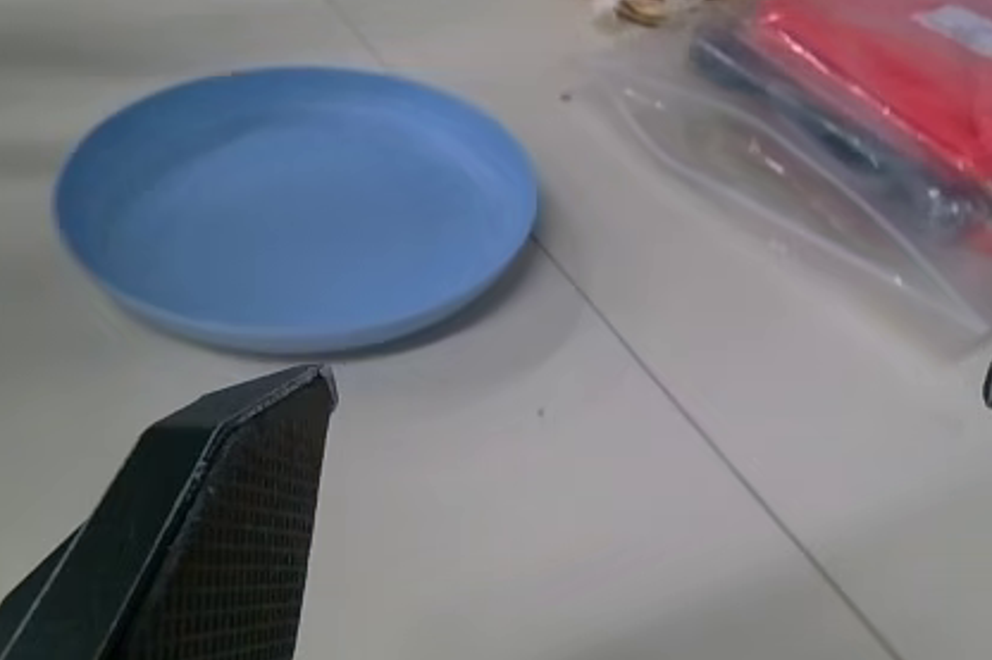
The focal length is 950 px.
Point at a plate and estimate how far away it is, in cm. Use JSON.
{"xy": [263, 210], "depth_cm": 40.1}
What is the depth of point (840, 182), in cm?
41.2
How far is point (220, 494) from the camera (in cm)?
7.1
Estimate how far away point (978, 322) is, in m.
0.384
